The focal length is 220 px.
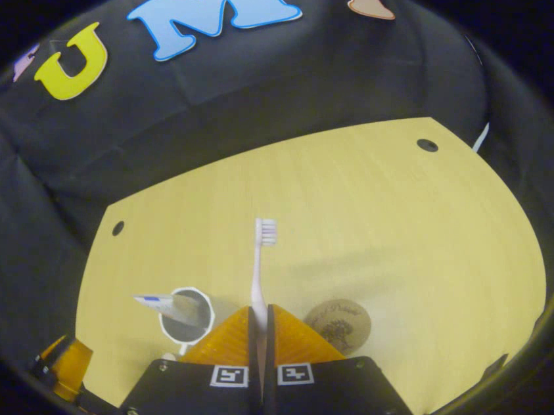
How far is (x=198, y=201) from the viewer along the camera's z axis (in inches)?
19.29

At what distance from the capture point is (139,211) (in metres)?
0.541

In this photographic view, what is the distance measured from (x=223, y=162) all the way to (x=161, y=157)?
7.59 inches

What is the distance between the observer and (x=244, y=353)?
0.257ft

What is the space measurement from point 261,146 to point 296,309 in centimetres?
47.2

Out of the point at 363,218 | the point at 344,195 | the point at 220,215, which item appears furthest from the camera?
the point at 220,215

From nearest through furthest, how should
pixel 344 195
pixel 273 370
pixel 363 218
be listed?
pixel 273 370 < pixel 363 218 < pixel 344 195

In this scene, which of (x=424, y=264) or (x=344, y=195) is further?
(x=344, y=195)

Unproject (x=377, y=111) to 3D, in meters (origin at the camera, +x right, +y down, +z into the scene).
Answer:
(0.282, -0.306, 0.482)

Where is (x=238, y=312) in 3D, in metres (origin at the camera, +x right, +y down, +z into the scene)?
(-0.026, 0.082, 0.127)

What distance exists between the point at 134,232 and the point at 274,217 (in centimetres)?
39.9

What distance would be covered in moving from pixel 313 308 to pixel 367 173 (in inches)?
12.32

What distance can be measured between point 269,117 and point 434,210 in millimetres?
440

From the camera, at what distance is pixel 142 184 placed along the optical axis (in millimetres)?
617

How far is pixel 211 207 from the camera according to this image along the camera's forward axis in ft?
1.506

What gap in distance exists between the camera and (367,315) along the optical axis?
0.758 feet

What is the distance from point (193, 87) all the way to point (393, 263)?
0.572m

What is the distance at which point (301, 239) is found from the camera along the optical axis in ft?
1.134

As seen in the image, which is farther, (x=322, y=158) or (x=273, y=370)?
(x=322, y=158)

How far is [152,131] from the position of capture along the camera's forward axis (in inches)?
18.50

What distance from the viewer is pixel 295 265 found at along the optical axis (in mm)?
315

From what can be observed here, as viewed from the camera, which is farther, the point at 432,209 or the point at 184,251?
the point at 184,251

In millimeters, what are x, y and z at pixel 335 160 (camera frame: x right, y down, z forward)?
(134, -122, 458)
